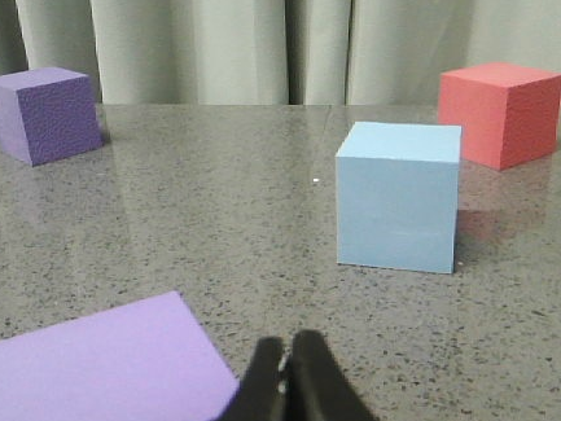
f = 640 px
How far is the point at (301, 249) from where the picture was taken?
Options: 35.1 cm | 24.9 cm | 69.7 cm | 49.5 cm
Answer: 35.1 cm
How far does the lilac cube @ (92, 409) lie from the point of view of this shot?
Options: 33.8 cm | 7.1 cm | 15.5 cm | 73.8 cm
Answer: 15.5 cm
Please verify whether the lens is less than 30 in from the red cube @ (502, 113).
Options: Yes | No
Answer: Yes
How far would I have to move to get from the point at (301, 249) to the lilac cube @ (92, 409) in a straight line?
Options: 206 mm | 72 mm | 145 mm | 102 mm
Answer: 206 mm
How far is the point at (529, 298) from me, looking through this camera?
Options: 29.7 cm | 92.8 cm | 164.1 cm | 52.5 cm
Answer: 29.7 cm
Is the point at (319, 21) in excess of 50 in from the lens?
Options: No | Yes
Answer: No
